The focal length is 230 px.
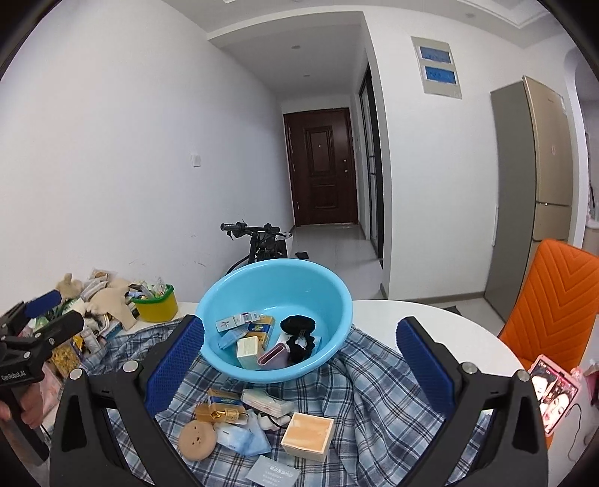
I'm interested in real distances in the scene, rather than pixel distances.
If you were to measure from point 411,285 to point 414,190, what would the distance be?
0.75 meters

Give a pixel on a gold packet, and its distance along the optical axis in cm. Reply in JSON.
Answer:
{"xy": [221, 406], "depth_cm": 28.0}

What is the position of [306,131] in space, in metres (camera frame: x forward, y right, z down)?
(3.821, 0.145, -2.201)

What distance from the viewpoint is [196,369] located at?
16.11 inches

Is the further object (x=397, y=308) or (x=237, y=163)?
(x=237, y=163)

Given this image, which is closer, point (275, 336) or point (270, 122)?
point (275, 336)

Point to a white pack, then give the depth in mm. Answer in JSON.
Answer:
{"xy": [268, 401], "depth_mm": 305}

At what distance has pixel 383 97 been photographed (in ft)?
3.99

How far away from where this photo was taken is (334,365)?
1.347ft

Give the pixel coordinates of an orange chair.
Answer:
(553, 299)

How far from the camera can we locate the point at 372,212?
3.11m

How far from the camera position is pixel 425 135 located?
4.119 ft

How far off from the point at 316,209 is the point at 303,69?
258.8 centimetres

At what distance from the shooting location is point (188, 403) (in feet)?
1.11

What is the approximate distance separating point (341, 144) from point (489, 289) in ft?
11.05

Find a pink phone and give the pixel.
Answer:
(553,390)

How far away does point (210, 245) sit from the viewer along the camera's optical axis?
1543mm

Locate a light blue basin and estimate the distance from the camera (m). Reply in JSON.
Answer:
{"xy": [277, 281], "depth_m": 0.550}

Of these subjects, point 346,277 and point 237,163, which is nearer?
point 237,163

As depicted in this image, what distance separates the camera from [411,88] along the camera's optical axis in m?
1.15

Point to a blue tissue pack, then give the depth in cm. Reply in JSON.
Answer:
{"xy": [243, 440], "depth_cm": 24.1}

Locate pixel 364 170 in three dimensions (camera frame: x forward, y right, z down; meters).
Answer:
(3.152, 0.977, -1.195)

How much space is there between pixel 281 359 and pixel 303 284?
0.19 metres
